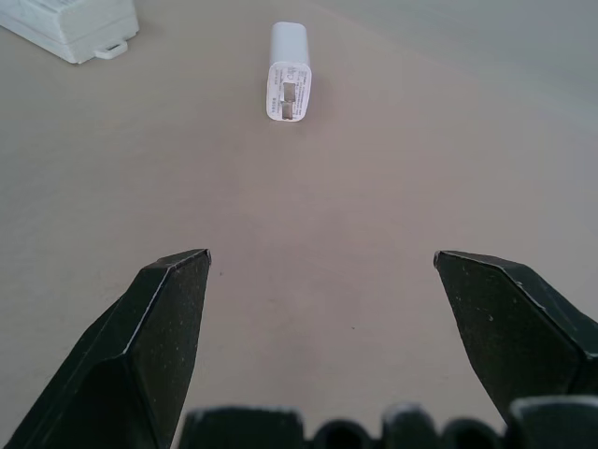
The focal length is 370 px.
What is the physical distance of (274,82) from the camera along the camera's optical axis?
208mm

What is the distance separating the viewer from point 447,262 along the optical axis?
97 mm

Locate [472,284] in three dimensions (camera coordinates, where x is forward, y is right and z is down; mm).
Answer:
(84, 41, 14)

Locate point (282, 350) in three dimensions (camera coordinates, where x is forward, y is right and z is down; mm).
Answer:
(128, -4, 44)

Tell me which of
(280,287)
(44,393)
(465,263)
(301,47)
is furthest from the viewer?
(301,47)

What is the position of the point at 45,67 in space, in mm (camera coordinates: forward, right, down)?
(234, -160, -100)

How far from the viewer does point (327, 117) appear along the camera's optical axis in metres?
0.238

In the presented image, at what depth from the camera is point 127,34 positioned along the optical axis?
25.3cm

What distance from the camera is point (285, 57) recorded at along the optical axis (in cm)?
20.1

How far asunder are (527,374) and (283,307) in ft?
0.300

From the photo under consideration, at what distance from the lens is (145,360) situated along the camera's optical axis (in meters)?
0.062

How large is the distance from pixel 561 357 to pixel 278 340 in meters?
0.088

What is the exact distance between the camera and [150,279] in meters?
0.072

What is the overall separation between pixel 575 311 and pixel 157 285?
7.6 centimetres

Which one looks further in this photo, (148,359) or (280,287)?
(280,287)

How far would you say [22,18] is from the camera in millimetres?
218

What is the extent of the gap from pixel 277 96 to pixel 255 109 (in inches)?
1.05

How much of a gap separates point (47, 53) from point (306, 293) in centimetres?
23.7

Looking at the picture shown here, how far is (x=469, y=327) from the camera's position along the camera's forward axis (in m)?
0.086

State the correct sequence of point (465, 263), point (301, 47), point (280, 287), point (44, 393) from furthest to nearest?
point (301, 47)
point (280, 287)
point (465, 263)
point (44, 393)

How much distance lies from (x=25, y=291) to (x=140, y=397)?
12.6 cm

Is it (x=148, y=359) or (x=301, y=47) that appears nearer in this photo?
(x=148, y=359)
